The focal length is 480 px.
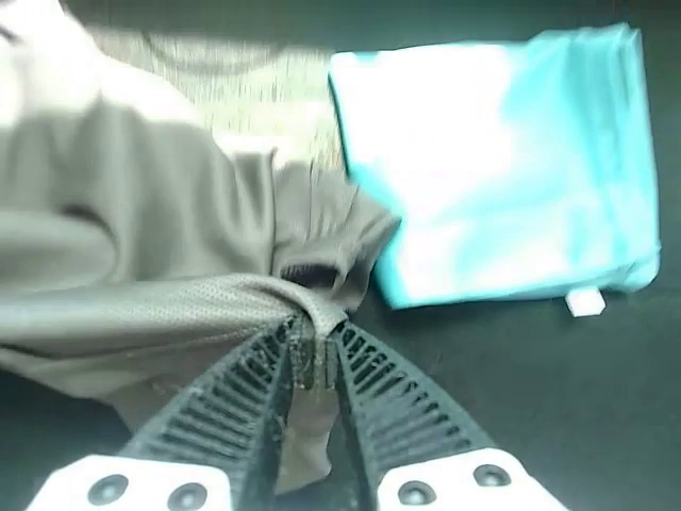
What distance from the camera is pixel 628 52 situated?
267mm

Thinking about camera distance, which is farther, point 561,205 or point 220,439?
point 561,205

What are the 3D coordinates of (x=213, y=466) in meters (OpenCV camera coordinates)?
(-0.018, 0.032, 0.072)

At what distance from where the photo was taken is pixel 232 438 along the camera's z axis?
0.256 feet

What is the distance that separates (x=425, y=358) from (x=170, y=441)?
7.84 inches

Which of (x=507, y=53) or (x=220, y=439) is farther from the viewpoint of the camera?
(x=507, y=53)

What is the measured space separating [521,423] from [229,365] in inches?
8.46

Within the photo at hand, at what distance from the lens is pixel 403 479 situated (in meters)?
0.066

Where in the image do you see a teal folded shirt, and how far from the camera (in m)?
[491, 160], 0.255 m

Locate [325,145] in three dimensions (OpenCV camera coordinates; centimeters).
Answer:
(-0.6, -5.7, 26.9)

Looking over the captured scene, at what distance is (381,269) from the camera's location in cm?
24.2

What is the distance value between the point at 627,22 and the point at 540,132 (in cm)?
11.2

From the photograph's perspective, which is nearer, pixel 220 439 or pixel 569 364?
pixel 220 439

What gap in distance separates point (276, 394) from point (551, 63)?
0.863 ft

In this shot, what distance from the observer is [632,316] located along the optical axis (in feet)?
0.898

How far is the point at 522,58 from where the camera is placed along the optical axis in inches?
10.78

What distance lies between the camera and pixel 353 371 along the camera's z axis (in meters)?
0.098

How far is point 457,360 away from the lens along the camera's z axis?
0.260 m
